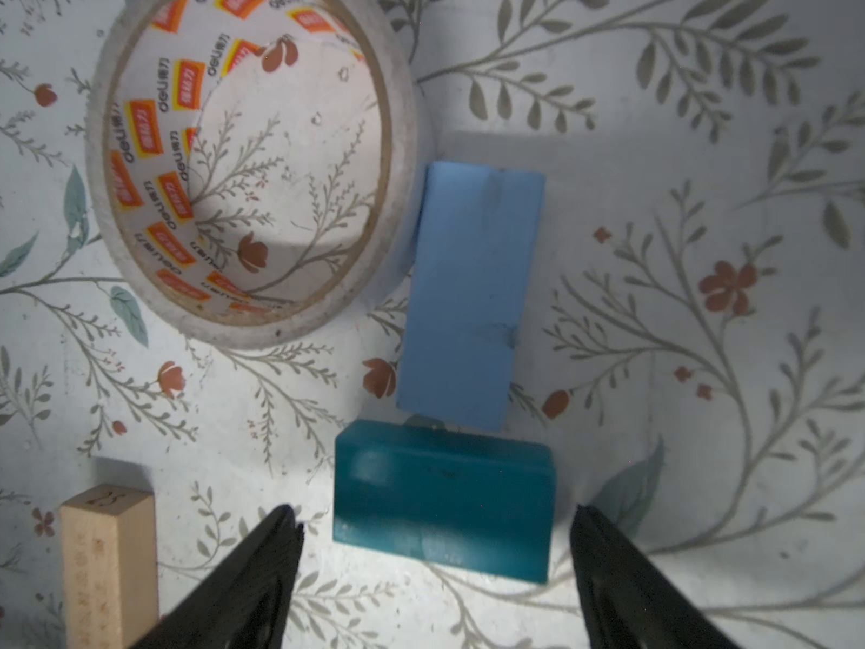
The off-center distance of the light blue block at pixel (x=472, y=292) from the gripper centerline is 0.7 centimetres right.
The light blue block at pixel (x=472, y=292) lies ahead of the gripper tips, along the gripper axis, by 2.1 centimetres.
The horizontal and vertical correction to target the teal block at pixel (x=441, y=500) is 0.0 centimetres right and 0.5 centimetres up.
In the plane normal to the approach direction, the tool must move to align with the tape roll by 6.1 centimetres left and 7.1 centimetres up.
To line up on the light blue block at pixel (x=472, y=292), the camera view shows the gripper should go up.
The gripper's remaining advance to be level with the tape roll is 5.9 centimetres.
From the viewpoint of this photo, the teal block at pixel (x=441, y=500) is 9.6 centimetres away.
